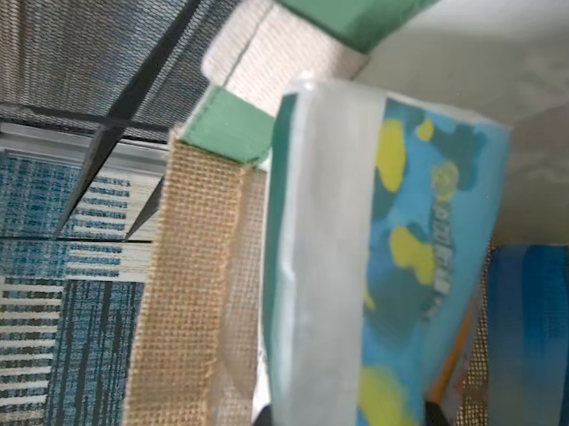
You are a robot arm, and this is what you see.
I'd like the distance from the camera to the point at [256, 43].
around 11 cm
Depth estimate for the point at [377, 39], please.
around 10 cm
What is the Euclidean distance between the point at [90, 212] and the point at [256, 43]?
around 59 cm
Is the separation between the point at [90, 212] and the camera under 40 cm?
nope
